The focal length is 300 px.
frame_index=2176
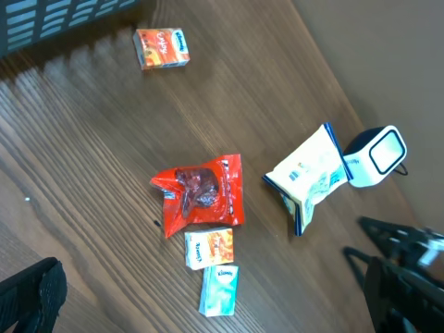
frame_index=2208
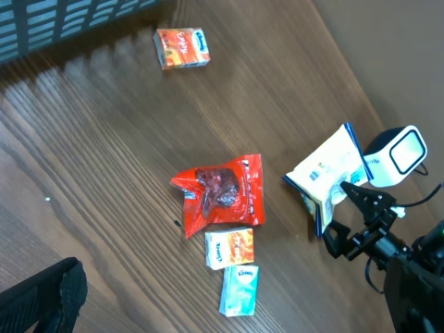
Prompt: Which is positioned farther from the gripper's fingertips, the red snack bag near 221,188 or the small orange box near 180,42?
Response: the small orange box

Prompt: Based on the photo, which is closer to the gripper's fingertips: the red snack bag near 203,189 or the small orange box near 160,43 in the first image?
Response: the red snack bag

